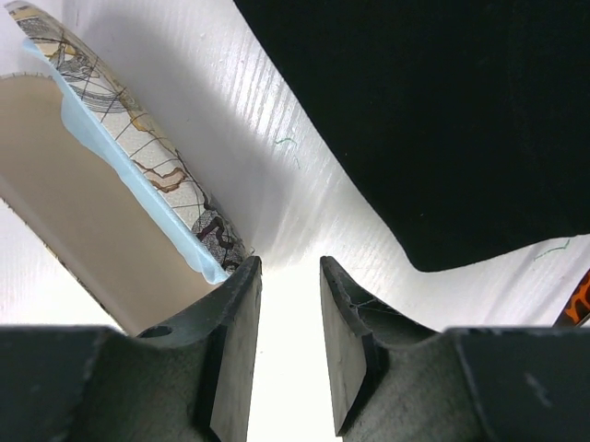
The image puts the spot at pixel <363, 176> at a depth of 159 millimeters.
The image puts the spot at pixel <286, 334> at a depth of 220 millimeters.
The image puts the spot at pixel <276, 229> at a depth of 195 millimeters.
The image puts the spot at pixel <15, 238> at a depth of 249 millimeters.
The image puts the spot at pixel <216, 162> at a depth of 189 millimeters.
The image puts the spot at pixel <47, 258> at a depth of 248 millimeters.
